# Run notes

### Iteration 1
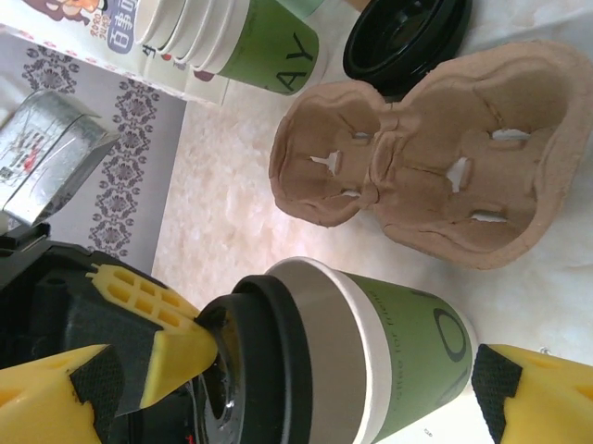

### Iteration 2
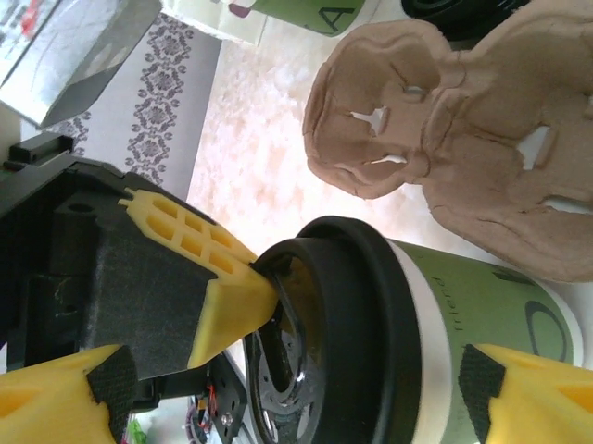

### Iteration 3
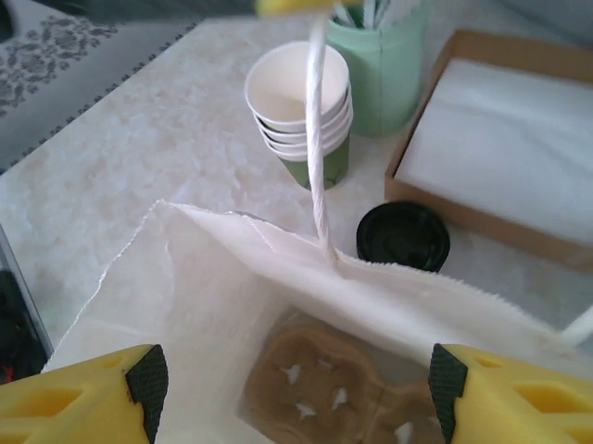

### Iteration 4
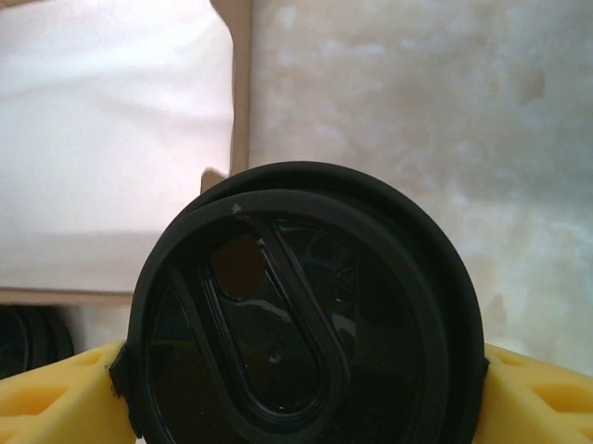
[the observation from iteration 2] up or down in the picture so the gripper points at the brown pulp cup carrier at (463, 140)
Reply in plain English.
In my own camera frame, to point at the brown pulp cup carrier at (463, 140) I have to go up.
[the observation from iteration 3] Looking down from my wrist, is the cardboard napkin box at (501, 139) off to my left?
No.
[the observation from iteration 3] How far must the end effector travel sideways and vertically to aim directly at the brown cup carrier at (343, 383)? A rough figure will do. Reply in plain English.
For the TCP to aim directly at the brown cup carrier at (343, 383), the required in-plane correction is 4cm to the right and 21cm down.
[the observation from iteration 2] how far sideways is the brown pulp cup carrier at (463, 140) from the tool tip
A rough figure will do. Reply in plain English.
Measured left/right from the fingertips, the brown pulp cup carrier at (463, 140) sits 9cm to the right.
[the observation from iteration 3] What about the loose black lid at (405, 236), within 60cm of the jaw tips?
Yes.
